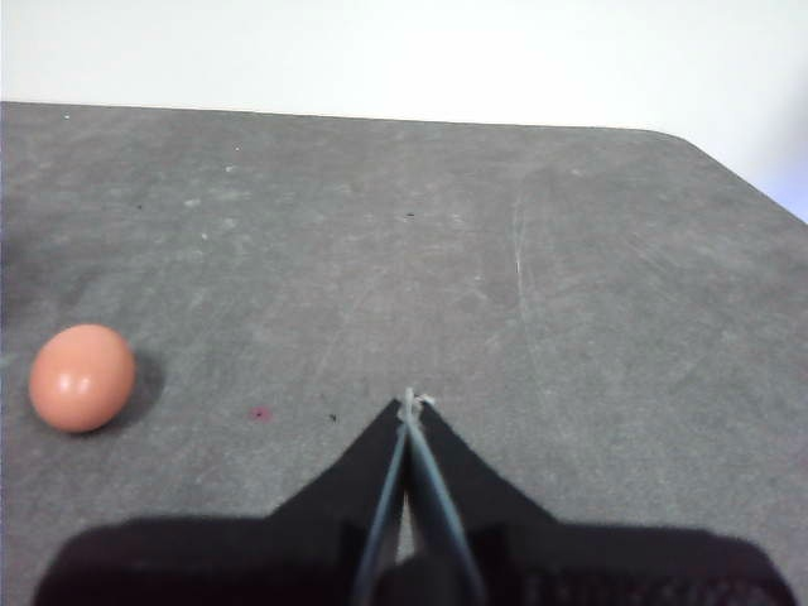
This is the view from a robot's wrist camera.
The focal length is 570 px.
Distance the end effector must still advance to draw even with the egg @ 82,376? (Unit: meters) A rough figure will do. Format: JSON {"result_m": 0.11}
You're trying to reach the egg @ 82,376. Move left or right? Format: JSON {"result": "left"}
